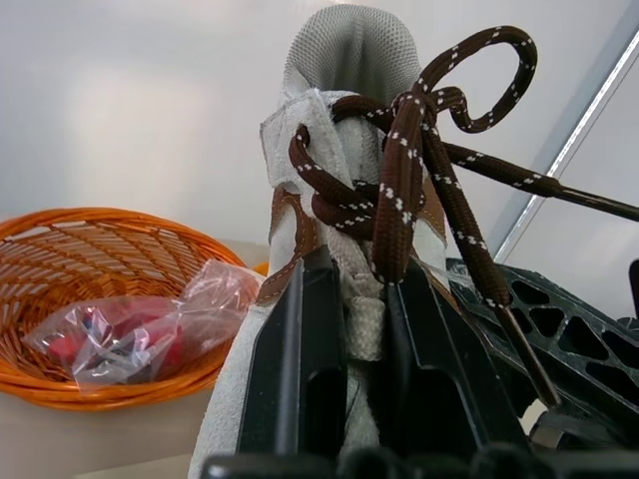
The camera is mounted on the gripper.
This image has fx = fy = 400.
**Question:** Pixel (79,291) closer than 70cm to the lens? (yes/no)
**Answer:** yes

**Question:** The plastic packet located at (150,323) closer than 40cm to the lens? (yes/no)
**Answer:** yes

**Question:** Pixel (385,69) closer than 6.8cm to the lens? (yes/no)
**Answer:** no

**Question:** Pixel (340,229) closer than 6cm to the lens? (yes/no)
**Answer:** no

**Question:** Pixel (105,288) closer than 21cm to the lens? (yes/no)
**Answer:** no

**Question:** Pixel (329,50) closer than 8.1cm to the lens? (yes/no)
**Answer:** no

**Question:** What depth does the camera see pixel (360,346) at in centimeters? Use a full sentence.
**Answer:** The camera is separated from pixel (360,346) by 6.9cm.

